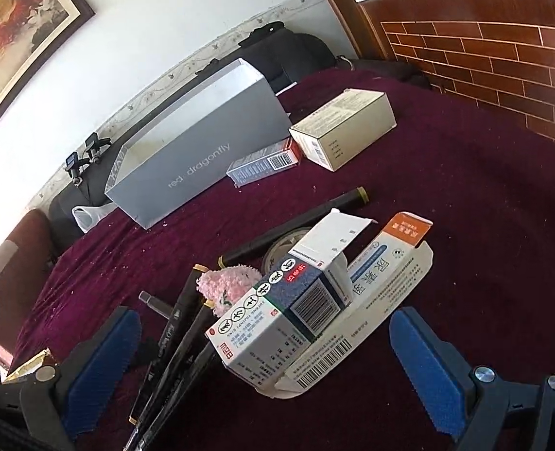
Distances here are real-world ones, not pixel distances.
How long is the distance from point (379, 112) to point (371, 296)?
0.216 metres

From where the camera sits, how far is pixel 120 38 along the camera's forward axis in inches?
49.05

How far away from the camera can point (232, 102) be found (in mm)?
363

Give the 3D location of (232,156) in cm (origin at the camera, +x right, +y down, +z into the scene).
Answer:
(-6.3, -9.9, 41.5)

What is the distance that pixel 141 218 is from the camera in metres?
0.441

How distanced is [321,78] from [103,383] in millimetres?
613

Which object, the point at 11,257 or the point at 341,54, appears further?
the point at 341,54

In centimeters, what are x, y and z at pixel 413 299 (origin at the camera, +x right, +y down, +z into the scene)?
(8.3, 4.4, 16.5)

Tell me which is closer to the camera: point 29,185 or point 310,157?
point 310,157

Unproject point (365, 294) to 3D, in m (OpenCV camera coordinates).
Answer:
(0.051, 0.039, 0.165)

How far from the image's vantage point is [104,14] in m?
1.138

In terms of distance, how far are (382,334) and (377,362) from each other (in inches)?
0.71

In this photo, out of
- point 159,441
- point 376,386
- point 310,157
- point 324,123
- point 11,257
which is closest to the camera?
point 376,386

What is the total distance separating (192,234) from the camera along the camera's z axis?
36.6 centimetres

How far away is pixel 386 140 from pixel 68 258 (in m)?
0.751

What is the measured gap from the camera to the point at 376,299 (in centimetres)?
16.3

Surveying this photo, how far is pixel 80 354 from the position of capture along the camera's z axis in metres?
0.070

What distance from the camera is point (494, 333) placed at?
120 millimetres

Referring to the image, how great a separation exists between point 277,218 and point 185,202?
206mm

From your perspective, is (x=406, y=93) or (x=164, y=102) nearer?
(x=406, y=93)

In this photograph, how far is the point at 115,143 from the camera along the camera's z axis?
142.2 centimetres

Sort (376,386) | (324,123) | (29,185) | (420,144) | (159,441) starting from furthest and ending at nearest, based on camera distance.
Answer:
(29,185), (324,123), (420,144), (159,441), (376,386)

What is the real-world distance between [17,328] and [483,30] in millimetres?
2178
